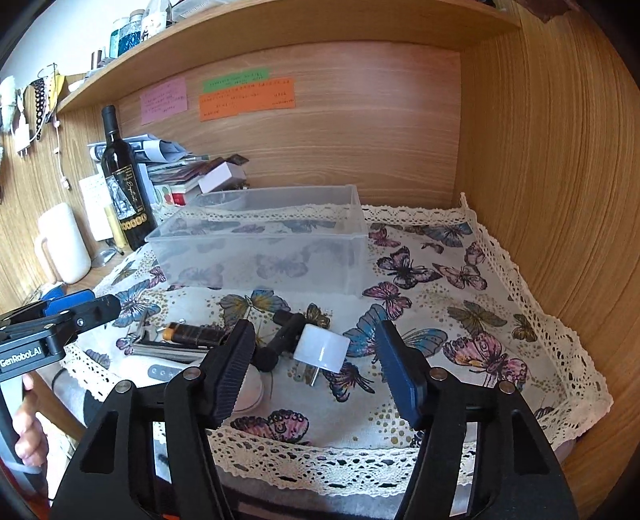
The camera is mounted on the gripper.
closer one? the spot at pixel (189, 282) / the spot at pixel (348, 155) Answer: Out of the spot at pixel (189, 282) and the spot at pixel (348, 155), closest to the camera is the spot at pixel (189, 282).
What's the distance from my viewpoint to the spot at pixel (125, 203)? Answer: Looking through the camera, the spot at pixel (125, 203) is about 33.8 cm away.
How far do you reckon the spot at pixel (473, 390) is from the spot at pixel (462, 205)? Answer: As the crow flies, the spot at pixel (473, 390) to the spot at pixel (462, 205) is 39.2 cm.
